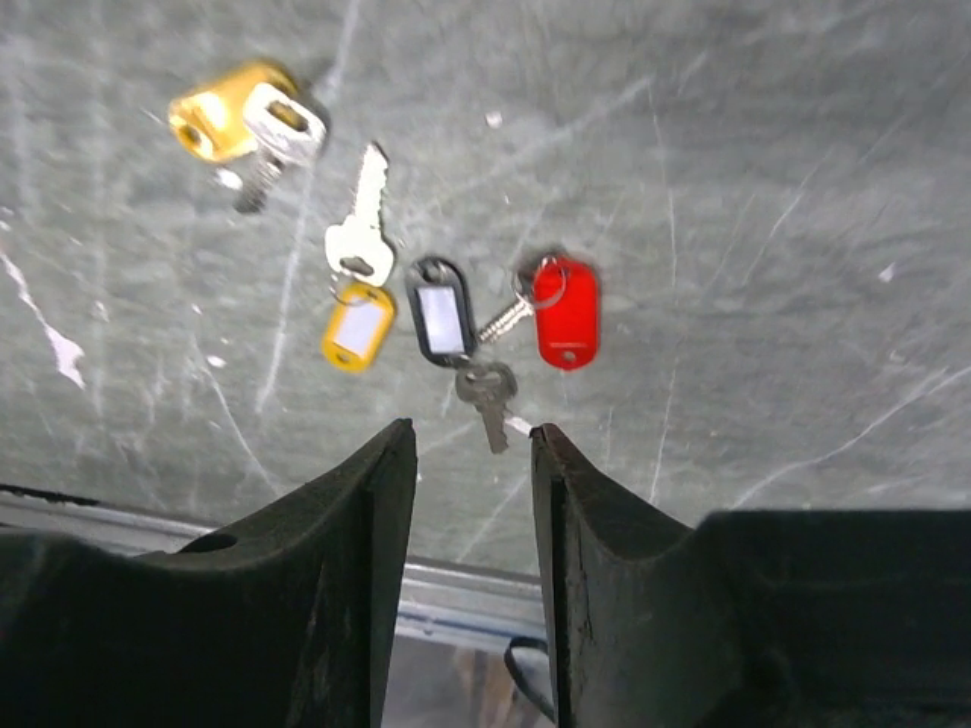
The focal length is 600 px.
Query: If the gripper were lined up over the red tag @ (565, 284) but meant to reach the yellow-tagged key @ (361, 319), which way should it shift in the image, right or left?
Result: left
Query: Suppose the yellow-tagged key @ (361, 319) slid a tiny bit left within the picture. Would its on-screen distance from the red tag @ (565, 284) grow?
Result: yes
